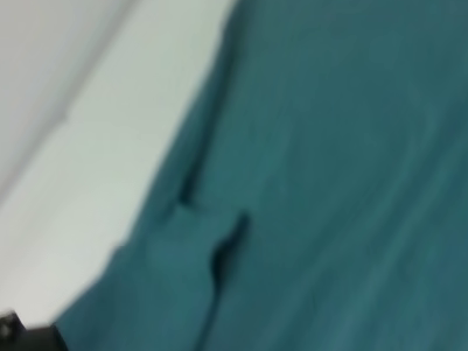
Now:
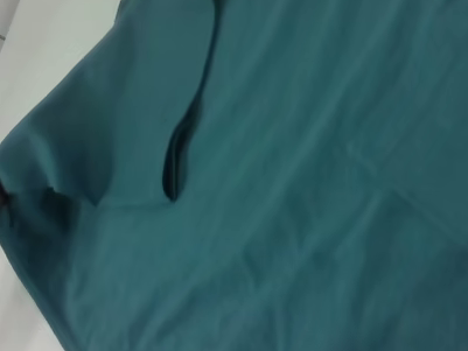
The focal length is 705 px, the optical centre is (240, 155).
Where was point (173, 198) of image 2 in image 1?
out of view
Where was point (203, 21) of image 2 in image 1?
[197, 302]
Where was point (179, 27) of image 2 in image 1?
[170, 298]
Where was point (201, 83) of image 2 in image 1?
out of view
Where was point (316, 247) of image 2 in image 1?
out of view
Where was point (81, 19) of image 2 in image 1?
[64, 243]
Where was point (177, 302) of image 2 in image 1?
out of view
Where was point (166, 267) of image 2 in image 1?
out of view
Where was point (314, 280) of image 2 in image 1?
out of view
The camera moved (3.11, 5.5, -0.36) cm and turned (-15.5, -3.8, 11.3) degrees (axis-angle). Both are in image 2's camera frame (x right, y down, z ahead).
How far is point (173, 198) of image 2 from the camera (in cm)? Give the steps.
Same point in image 1: out of view, so can't triangulate
Estimated depth ≈ 39.7 cm
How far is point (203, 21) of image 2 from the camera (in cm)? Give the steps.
Same point in image 1: (197, 302)
Lens distortion: small
Without the rotation = (197, 302) rotated by (15.5, 3.8, -11.3) degrees = (255, 111)
Shift in y = 111 − 21 = 90 px
Pixels from centre = 111 − 155 = -44 px
Depth = (focal length × move down − pixels from centre × move ahead) ÷ shift = (705 × 5.5 − (-44) × (-0.36)) ÷ 90 = (3877.5 − 15.84) ÷ 90 = 3861.66 ÷ 90 = 42.9 cm
